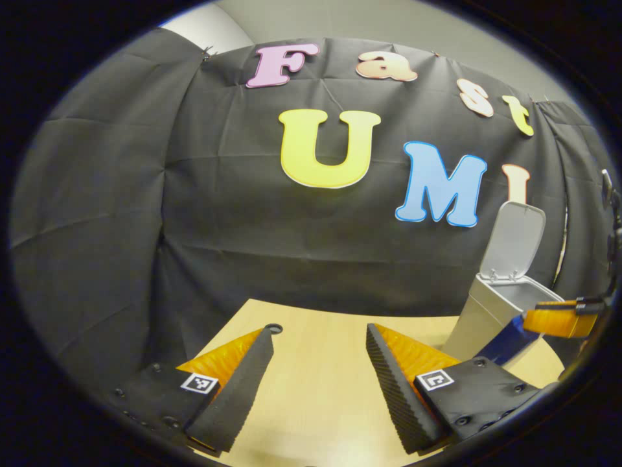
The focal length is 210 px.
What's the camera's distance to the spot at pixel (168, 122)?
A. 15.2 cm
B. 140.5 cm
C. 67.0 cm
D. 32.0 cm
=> C.
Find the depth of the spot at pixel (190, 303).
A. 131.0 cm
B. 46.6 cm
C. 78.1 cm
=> C.
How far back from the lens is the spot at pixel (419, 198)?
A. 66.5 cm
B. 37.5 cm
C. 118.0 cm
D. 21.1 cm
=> A.
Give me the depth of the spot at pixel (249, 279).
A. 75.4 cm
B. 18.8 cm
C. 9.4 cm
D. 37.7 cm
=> A.
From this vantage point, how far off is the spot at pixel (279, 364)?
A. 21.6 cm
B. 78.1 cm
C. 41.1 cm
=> C.
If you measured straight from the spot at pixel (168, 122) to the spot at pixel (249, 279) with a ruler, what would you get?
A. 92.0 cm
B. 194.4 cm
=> A.
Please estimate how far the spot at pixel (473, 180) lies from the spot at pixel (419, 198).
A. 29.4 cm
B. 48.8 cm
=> A.
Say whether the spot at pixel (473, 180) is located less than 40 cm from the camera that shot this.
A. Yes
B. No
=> B.
